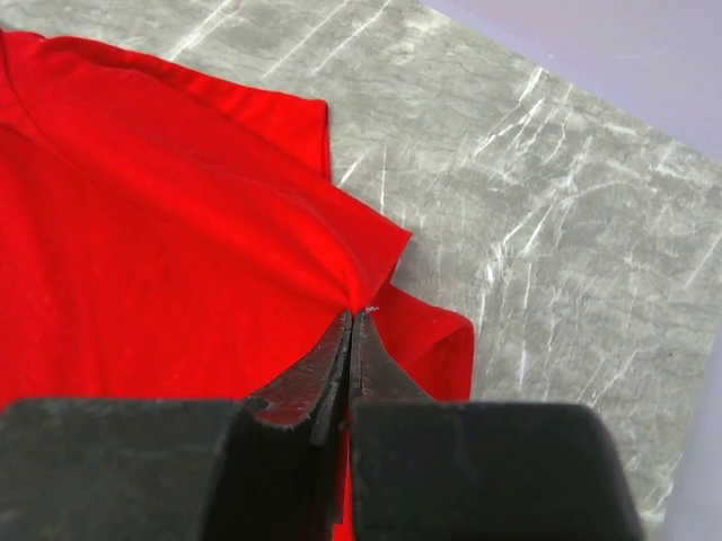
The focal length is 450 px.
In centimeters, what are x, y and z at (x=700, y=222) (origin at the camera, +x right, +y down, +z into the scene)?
(20.8, -2.9, 27.6)

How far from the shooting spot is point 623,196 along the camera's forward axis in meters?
0.27

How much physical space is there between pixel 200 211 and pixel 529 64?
0.21 metres

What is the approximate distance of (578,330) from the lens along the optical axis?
253 mm

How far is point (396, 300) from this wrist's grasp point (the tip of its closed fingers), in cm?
8.5

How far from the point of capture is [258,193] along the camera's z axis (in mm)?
204

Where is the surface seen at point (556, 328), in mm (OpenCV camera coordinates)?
(106, 34, 251)

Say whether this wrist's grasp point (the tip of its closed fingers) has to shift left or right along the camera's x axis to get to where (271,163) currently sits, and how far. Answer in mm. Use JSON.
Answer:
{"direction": "left", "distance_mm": 45}

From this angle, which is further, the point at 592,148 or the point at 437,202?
the point at 592,148

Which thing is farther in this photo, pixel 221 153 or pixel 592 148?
pixel 592 148

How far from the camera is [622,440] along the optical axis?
0.25 metres

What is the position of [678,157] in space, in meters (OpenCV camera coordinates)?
(0.196, -0.071, 0.279)

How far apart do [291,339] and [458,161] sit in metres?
0.14

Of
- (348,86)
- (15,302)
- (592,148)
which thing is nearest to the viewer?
(15,302)

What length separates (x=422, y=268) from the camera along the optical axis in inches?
9.54

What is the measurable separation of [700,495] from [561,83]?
0.840 ft

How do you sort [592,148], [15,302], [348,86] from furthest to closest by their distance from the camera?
1. [592,148]
2. [348,86]
3. [15,302]

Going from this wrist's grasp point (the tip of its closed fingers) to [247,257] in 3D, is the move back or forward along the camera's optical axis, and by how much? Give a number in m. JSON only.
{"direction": "forward", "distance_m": 0.054}

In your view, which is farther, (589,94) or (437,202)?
(589,94)

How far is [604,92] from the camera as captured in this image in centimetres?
27.2

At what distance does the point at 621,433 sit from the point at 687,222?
0.449 feet

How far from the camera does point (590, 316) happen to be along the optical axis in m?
0.26

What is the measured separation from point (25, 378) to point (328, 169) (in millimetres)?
174

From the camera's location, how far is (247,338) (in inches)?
8.50

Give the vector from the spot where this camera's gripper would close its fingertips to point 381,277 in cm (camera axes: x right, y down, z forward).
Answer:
(1.1, -1.4, 5.7)

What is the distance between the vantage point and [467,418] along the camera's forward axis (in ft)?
0.11

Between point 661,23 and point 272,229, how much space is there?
248 mm
